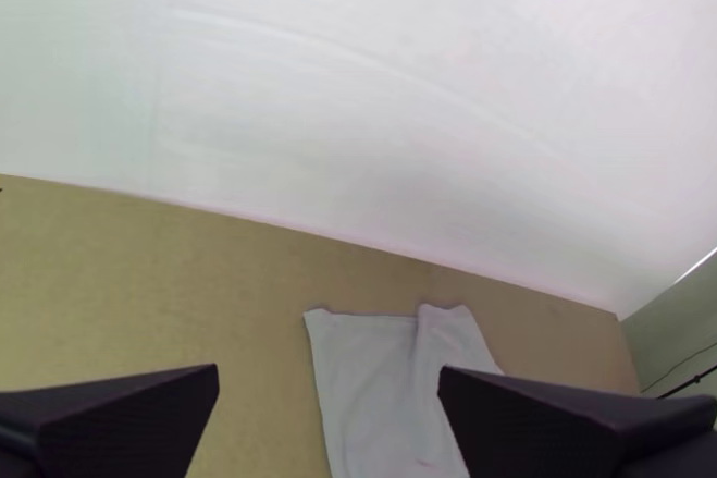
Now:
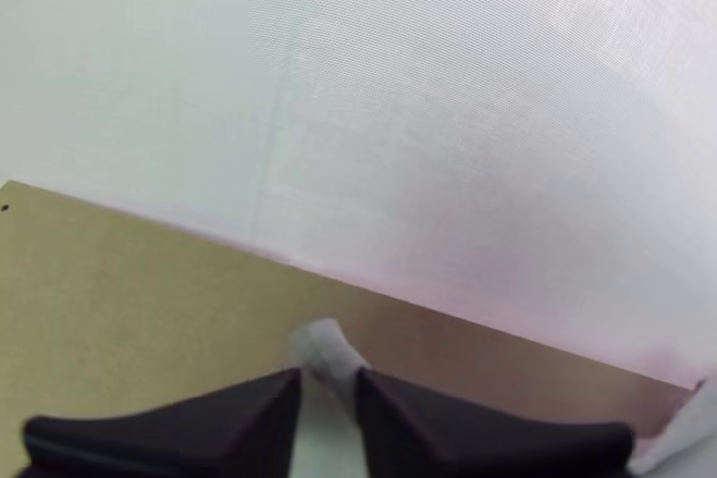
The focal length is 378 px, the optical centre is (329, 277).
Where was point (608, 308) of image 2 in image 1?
[357, 210]
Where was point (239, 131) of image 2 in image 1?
[127, 138]
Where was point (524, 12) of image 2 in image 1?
[241, 69]
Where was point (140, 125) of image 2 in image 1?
[79, 138]
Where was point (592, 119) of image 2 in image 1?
[290, 108]
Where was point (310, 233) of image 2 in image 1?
[166, 183]
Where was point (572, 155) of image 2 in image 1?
[285, 127]
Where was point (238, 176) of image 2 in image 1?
[129, 159]
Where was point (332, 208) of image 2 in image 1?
[174, 169]
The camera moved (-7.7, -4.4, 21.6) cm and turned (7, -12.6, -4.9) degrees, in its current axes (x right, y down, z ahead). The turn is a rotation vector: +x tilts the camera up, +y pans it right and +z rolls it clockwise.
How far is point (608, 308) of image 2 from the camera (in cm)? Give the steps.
Same point in image 1: (357, 210)
Lens distortion: too large to triangulate
Estimated depth ≈ 23.3 cm
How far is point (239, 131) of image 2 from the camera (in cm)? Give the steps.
Same point in image 1: (127, 138)
Lens distortion: too large to triangulate
Estimated depth ≈ 18.0 cm
